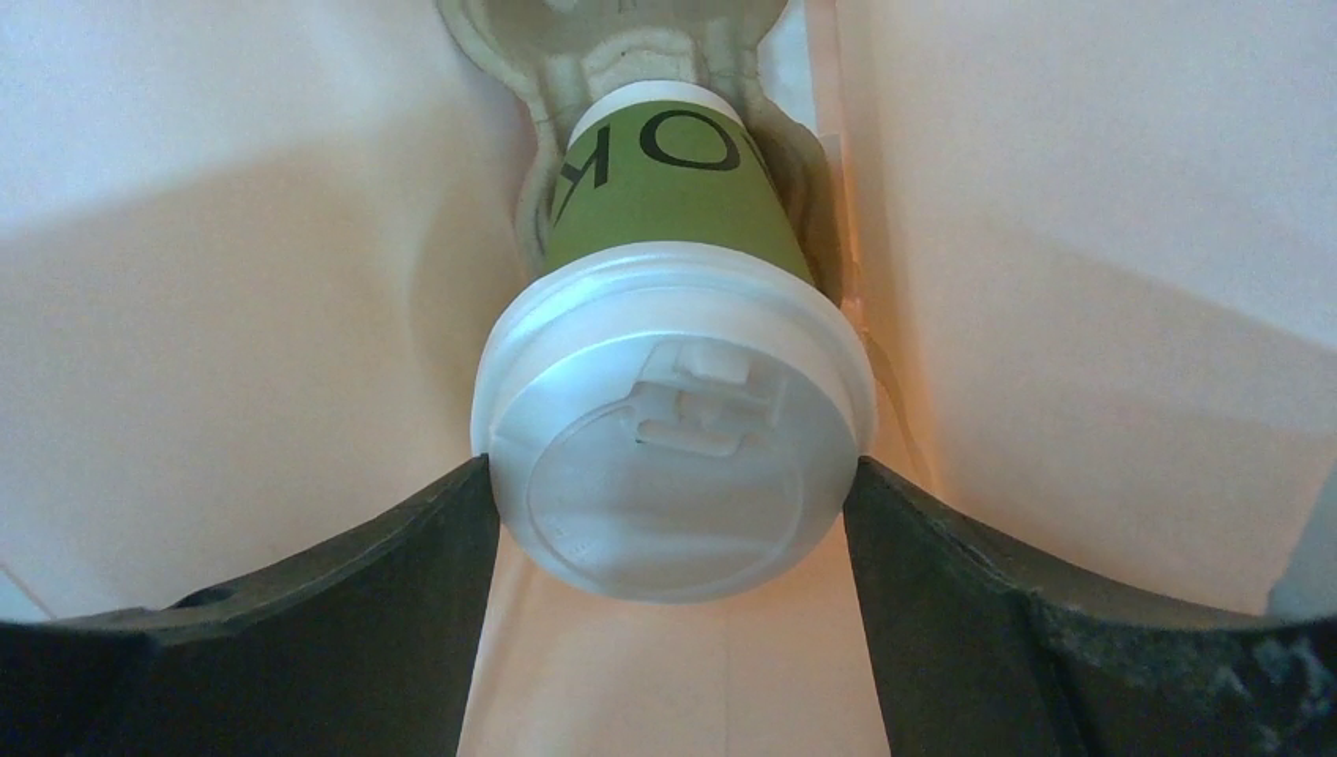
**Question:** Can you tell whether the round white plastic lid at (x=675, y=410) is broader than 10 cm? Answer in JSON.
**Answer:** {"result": false}

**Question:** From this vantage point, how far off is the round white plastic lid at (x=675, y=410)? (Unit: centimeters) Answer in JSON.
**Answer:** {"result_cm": 12.7}

